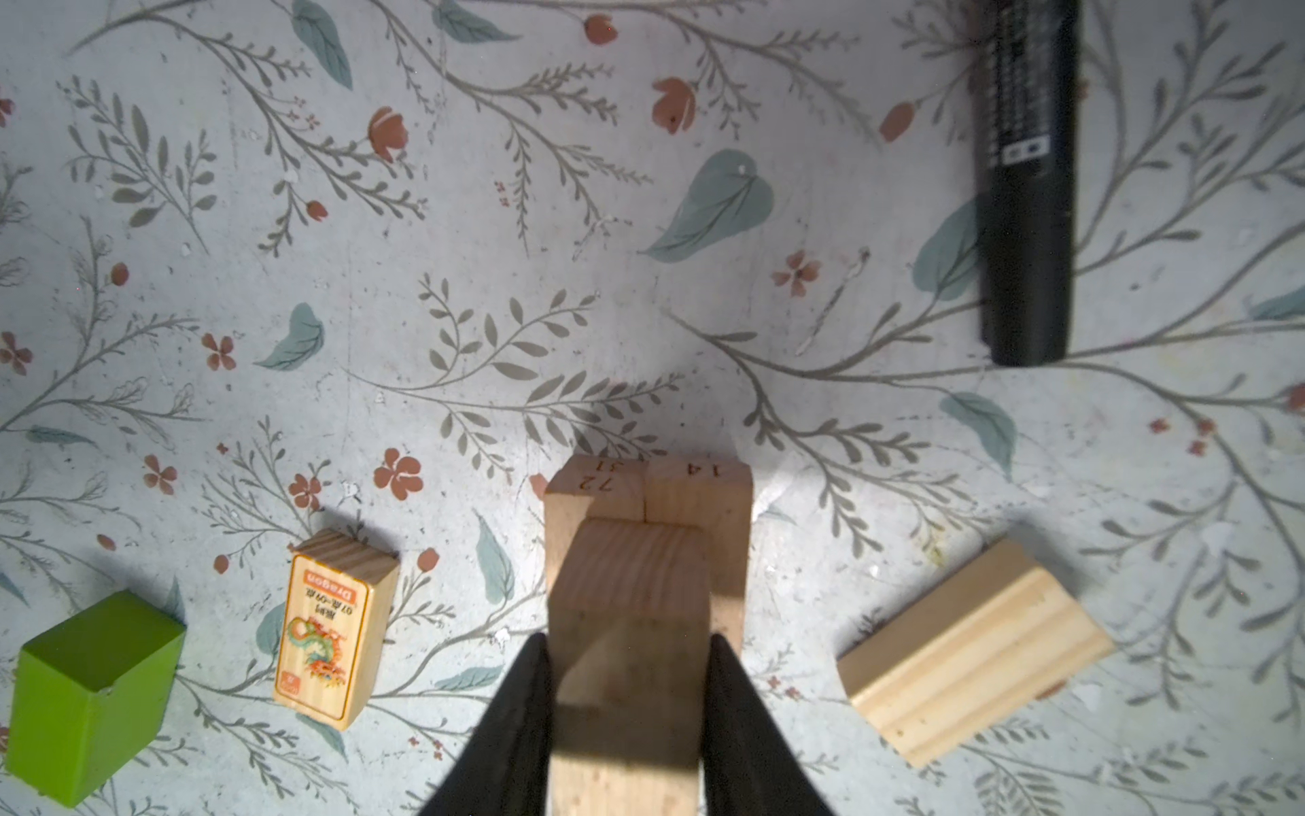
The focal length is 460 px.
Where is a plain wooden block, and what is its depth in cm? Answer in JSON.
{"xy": [999, 633], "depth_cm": 11.8}
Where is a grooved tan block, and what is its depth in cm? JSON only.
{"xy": [695, 491], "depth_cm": 10.4}
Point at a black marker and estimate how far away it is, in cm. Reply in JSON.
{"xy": [1026, 216], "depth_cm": 9.6}
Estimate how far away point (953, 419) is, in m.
0.120
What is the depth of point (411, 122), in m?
0.123
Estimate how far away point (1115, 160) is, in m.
0.102
